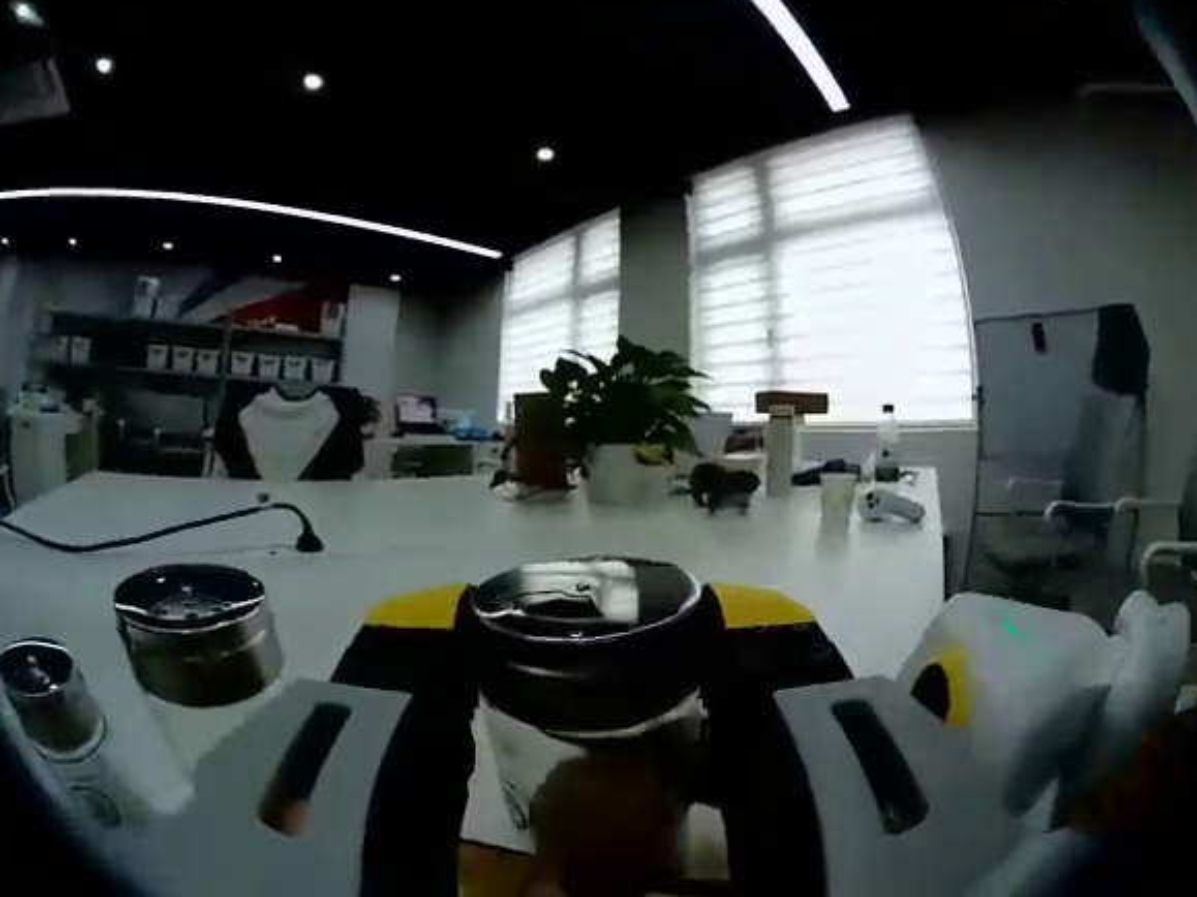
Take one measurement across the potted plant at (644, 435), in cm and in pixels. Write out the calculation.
True size ≈ 31.9 cm
Endpoints: (613, 356), (665, 489)
Size in pixels = √((665 - 613)² + (489 - 356)²) = 143 px
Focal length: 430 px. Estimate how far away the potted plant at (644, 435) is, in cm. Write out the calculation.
Distance from the camera = focal length × true size / size in pixels = 430 × 31.9 / 143 = 95.9 cm
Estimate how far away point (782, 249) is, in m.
2.329
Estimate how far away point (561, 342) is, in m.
3.830
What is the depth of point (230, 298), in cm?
369.2
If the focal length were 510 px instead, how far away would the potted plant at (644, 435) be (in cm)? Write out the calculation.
Distance from the camera = focal length × true size / size in pixels = 510 × 31.9 / 143 = 113.8 cm
